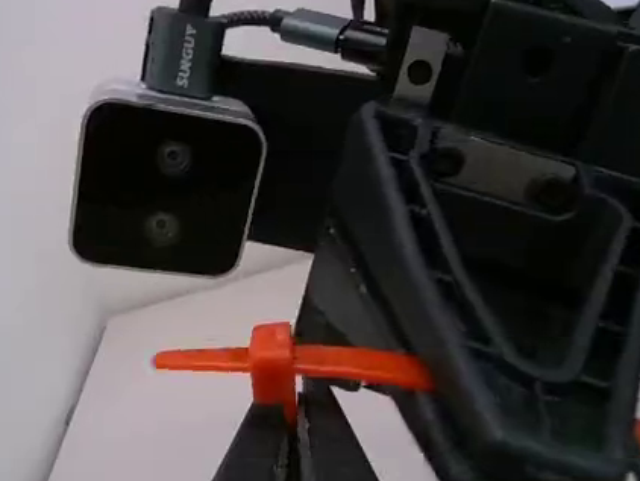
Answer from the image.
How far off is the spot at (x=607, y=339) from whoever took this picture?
8.6 centimeters.

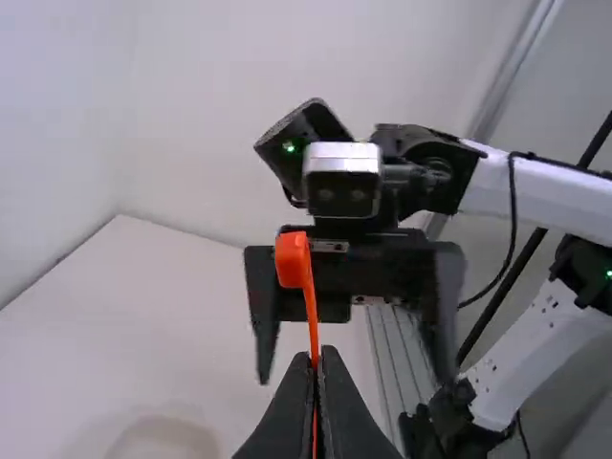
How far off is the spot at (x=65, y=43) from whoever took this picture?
59.7 centimeters.

